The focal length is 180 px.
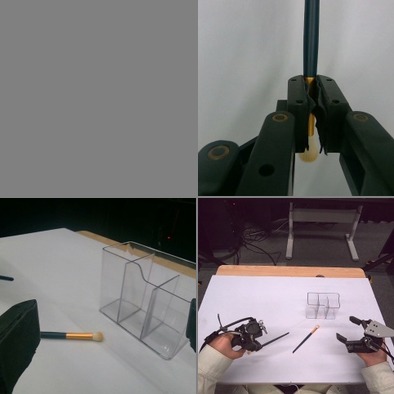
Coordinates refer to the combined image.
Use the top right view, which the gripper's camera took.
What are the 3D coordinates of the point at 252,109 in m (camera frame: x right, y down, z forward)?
(-0.036, 0.010, 0.146)

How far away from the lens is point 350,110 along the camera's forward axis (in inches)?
3.13

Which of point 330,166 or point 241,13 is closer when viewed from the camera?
point 241,13

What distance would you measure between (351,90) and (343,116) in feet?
0.254

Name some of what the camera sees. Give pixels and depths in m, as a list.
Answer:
- dark-handled brush (312, 49): 0.091 m

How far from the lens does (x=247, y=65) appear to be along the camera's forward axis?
0.463 ft

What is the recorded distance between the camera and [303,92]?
85 millimetres

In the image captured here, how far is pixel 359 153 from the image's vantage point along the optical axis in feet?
0.205

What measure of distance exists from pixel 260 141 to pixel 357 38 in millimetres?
124

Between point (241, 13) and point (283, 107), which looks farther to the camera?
point (241, 13)

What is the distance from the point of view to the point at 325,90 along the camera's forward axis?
0.087 m

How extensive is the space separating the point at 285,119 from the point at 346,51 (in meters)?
0.099

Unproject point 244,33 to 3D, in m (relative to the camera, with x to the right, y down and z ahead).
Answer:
(-0.040, -0.051, 0.138)

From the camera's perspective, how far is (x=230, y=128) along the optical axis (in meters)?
0.146

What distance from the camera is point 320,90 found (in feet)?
0.301

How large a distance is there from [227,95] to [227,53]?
0.110ft

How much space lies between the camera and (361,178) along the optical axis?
68mm

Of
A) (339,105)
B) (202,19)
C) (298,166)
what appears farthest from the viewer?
(298,166)
